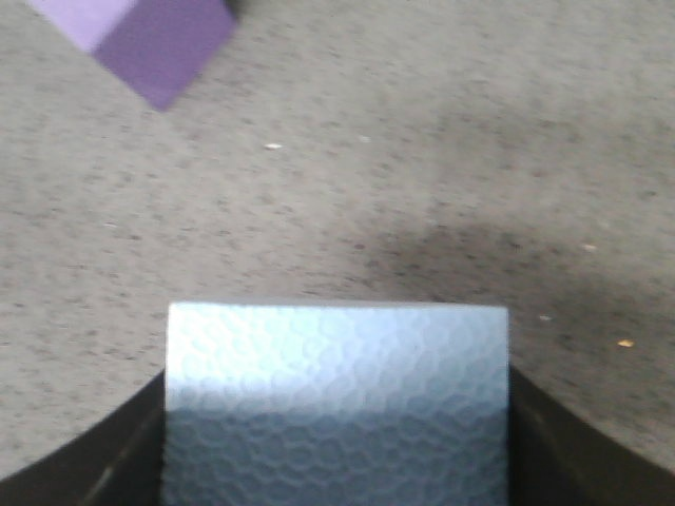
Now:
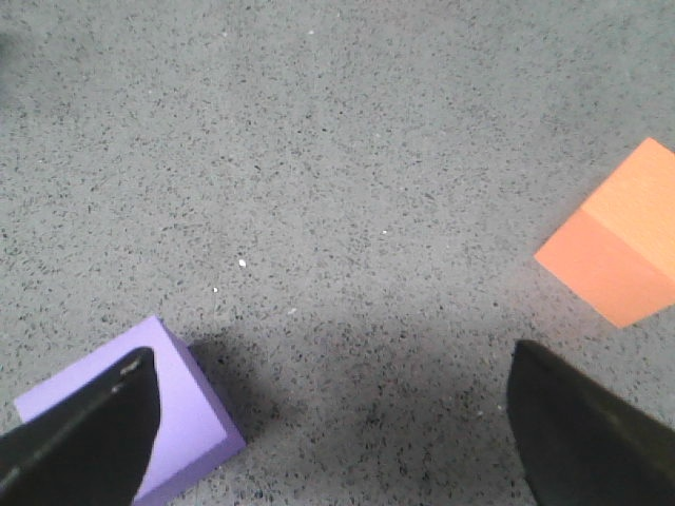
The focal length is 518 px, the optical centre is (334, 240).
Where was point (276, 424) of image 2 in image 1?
out of view
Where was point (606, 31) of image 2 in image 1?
out of view
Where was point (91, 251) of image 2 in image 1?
out of view
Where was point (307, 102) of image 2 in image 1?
out of view
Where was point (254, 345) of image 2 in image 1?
out of view
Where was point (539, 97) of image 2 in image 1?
out of view
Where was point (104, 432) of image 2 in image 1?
on the gripper
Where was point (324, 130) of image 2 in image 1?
out of view
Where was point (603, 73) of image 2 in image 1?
out of view
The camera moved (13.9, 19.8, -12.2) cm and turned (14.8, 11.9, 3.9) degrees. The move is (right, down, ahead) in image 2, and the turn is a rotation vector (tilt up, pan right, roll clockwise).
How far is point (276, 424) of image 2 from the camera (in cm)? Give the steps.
Same point in image 1: out of view, so can't triangulate
Estimated depth ≈ 25.9 cm
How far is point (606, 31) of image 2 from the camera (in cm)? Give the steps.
Same point in image 1: out of view, so can't triangulate
Estimated depth ≈ 37.6 cm
